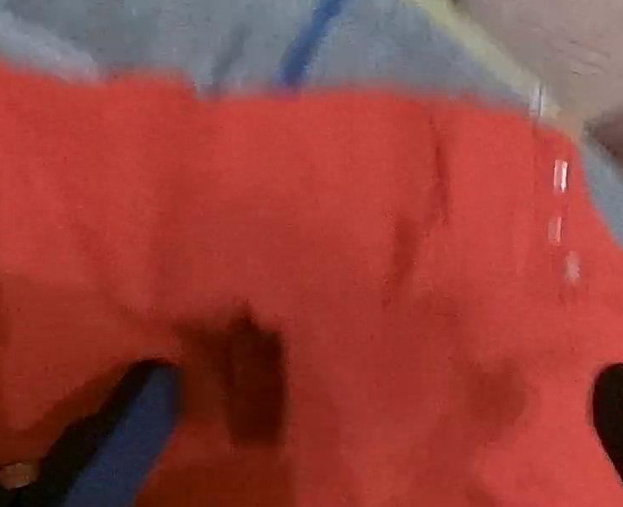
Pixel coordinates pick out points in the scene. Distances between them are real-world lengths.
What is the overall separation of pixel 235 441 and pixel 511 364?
0.104 meters

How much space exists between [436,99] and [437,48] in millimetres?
27

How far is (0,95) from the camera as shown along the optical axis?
104mm

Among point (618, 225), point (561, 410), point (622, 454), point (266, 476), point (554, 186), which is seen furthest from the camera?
point (618, 225)

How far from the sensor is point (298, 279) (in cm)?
14.2

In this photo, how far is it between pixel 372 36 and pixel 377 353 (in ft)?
0.393

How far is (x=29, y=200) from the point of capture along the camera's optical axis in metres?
0.104

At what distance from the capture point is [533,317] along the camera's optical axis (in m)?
0.187

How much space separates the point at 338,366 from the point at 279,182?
5.4cm

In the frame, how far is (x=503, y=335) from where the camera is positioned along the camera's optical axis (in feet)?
0.577

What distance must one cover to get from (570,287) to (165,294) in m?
0.168

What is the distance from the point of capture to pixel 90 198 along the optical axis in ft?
0.361

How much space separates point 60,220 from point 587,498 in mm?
210

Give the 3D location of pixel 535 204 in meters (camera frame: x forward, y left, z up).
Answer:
(0.203, -0.093, 0.020)

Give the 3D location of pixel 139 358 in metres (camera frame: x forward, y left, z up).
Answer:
(0.113, 0.040, -0.024)

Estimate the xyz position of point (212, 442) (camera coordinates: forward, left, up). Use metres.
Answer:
(0.121, 0.025, -0.046)

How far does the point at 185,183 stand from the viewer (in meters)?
0.125

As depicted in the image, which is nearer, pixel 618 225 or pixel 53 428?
pixel 53 428

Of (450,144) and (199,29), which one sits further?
(450,144)

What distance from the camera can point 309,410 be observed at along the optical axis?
134mm

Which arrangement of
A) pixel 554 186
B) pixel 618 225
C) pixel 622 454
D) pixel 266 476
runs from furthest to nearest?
pixel 618 225 → pixel 554 186 → pixel 266 476 → pixel 622 454

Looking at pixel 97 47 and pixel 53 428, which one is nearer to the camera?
pixel 53 428

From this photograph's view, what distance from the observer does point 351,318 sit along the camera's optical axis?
0.479ft
